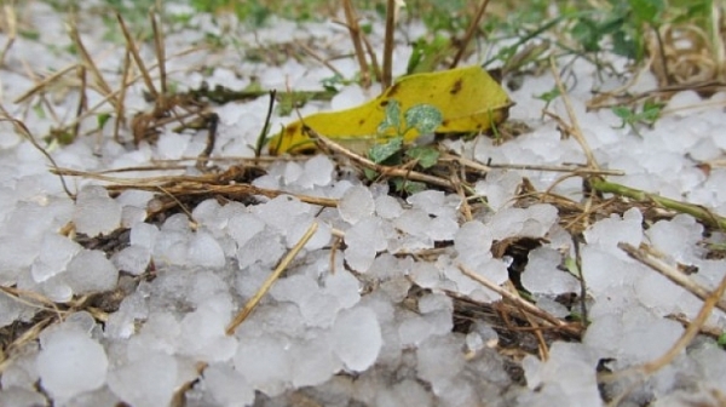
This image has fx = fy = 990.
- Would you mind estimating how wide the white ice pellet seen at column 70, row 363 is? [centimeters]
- 1.1 cm
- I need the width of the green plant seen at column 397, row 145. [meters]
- 0.018 m
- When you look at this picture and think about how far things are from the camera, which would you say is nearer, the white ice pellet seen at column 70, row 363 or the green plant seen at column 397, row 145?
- The white ice pellet
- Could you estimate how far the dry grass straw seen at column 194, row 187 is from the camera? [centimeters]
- 20.4 cm
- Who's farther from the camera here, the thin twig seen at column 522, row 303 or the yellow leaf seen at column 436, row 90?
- The yellow leaf
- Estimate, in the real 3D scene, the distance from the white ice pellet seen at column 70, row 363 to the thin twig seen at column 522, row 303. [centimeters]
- 7.8 cm
